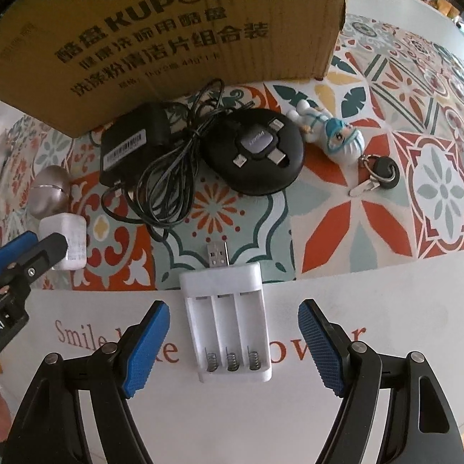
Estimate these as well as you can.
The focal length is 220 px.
Of the white USB battery charger located at <222, 295> and the small figurine located at <341, 142>, the more remote from the camera is the white USB battery charger.
The width of the white USB battery charger located at <222, 295> is 5 cm.
The depth of the black adapter located at <139, 136> is 11 cm.
